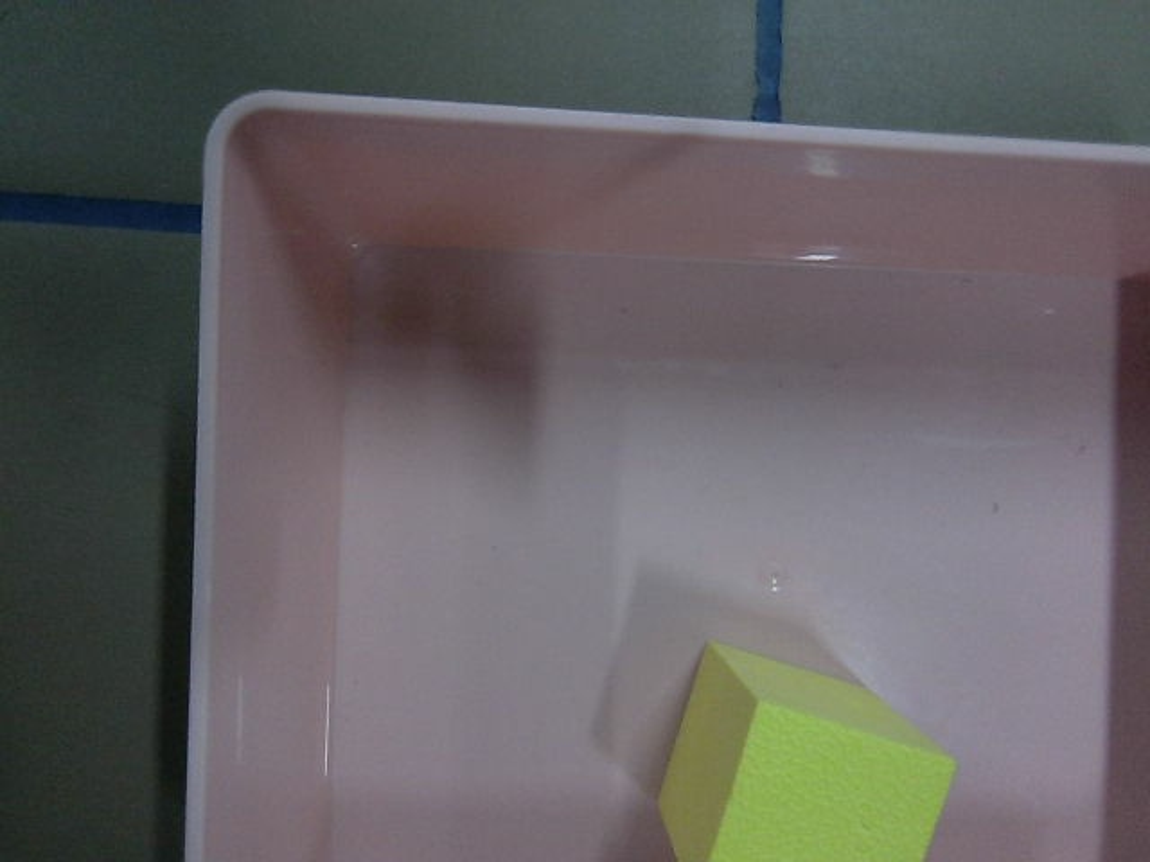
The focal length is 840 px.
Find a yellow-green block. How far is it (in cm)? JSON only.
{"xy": [793, 767], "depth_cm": 23.5}
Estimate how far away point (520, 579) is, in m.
0.293
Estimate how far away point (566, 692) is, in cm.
29.3
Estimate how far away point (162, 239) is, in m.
0.288
